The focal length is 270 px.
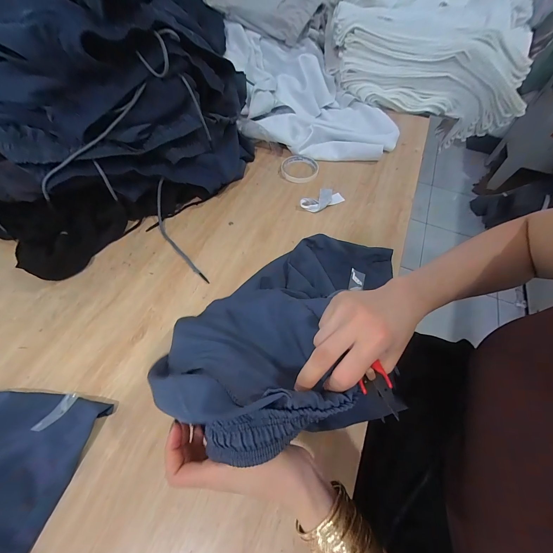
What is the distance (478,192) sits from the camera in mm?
1755

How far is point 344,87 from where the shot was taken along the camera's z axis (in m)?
0.78

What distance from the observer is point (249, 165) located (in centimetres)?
63.9

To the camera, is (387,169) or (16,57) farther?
(387,169)

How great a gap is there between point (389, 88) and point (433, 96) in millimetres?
126

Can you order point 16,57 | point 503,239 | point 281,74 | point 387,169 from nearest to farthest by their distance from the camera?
1. point 503,239
2. point 16,57
3. point 387,169
4. point 281,74

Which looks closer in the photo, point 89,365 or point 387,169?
point 89,365

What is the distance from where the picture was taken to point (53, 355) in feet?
1.29

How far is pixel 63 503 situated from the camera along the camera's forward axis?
1.001ft

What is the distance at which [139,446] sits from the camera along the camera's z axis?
13.26 inches

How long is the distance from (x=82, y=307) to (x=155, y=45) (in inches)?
16.61

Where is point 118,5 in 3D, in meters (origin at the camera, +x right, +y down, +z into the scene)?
(-0.218, -0.373, 0.366)

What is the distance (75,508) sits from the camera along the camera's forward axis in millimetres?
304

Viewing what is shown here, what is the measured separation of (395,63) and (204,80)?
575mm

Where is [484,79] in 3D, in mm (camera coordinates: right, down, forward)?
(554, -525, 711)

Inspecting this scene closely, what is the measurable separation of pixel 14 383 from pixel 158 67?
1.658ft

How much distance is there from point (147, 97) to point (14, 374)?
0.46 metres

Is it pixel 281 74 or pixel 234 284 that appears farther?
pixel 281 74

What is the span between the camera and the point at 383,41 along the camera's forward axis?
0.72 meters

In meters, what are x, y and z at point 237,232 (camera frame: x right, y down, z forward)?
(-0.078, -0.088, 0.534)

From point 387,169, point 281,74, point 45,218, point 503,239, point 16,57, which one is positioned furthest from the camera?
point 281,74

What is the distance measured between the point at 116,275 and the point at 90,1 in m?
0.39

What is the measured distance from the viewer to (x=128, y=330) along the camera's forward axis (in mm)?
418
